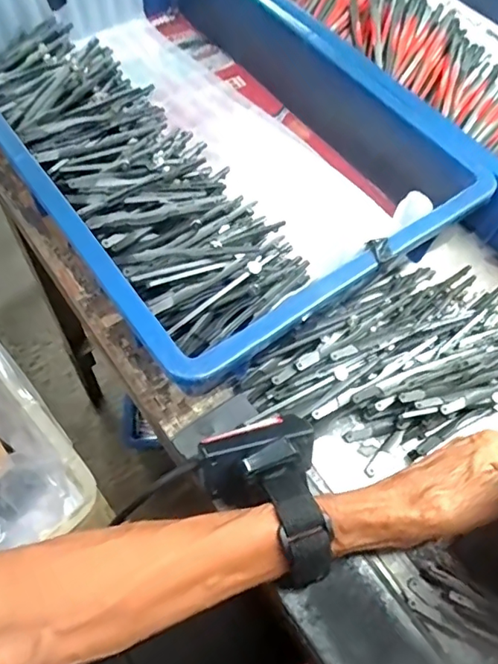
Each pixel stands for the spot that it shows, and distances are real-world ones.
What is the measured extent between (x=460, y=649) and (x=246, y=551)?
151 mm

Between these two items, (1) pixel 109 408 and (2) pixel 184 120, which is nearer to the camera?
(2) pixel 184 120

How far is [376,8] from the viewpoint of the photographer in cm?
48.6

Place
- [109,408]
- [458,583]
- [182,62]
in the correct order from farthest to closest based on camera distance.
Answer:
[109,408], [182,62], [458,583]

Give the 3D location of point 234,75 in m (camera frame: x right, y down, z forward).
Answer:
(-0.015, -0.261, 0.540)

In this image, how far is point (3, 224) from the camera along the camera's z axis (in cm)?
102.4

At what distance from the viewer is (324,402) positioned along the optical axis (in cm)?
35.0

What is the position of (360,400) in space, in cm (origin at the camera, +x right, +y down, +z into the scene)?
(7.3, 4.5, 34.9)

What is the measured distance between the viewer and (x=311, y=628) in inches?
11.72

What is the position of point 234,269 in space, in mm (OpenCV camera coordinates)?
(-9, -41, 345)

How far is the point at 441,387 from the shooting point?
360mm

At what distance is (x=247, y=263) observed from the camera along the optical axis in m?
0.345

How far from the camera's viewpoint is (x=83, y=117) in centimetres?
39.7

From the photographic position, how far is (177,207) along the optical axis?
36.8 cm

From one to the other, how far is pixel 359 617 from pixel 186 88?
0.479 metres

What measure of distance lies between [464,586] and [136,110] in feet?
1.292

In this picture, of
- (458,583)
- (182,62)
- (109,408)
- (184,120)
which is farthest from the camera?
(109,408)

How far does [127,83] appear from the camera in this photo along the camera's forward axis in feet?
1.382

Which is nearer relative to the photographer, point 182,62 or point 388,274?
point 388,274

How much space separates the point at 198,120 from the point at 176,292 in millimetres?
234

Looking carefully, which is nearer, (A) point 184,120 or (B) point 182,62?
(A) point 184,120

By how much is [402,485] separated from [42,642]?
0.633 ft

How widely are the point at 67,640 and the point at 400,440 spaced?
0.777 feet
